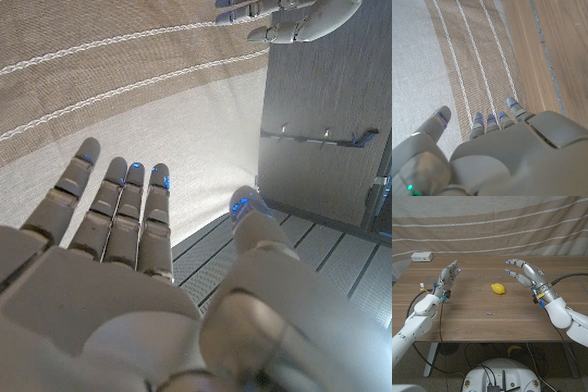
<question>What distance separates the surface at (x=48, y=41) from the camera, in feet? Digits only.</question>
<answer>1.5</answer>
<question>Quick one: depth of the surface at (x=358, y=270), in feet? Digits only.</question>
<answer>5.8</answer>
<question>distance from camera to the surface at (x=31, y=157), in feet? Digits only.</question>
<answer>1.6</answer>
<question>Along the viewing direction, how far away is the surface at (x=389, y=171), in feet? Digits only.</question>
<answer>5.7</answer>
